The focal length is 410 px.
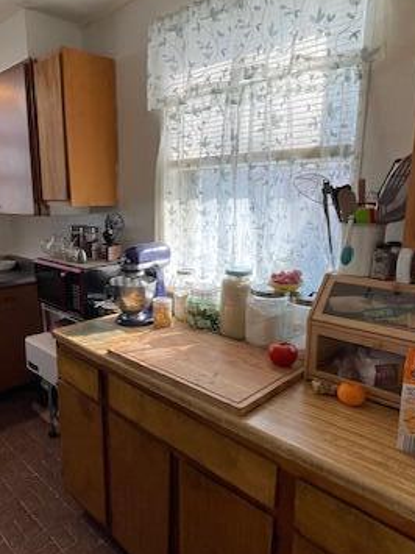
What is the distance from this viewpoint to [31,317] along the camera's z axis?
2.63m

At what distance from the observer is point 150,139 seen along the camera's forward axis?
6.95 feet

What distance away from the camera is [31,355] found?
7.05 ft

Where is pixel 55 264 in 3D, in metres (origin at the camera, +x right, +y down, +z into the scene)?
(-0.88, -0.07, 2.24)

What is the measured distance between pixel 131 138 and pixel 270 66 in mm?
916

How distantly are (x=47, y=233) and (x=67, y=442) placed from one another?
1584mm

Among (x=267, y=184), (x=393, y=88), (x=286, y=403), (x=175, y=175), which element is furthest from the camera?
(x=175, y=175)

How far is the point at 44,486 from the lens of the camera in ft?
6.13

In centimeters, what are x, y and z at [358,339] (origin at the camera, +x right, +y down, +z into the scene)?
(40, 17, 116)

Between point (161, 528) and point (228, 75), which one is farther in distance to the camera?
point (228, 75)

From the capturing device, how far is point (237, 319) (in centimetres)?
156

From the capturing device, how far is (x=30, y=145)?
7.18ft

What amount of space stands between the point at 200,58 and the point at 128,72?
0.58 meters

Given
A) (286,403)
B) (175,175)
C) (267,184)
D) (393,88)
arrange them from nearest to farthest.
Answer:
1. (286,403)
2. (393,88)
3. (267,184)
4. (175,175)

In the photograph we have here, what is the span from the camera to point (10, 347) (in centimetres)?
254

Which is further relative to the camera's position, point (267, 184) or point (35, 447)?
point (35, 447)

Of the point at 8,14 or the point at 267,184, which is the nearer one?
the point at 267,184

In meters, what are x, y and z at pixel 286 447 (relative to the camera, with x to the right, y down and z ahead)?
(0.17, 0.39, 0.94)

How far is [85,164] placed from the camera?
6.99ft

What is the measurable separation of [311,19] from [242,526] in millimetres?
1607

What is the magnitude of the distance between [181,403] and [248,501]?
0.30 m

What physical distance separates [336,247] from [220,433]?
2.62 ft

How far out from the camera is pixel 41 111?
2134 mm
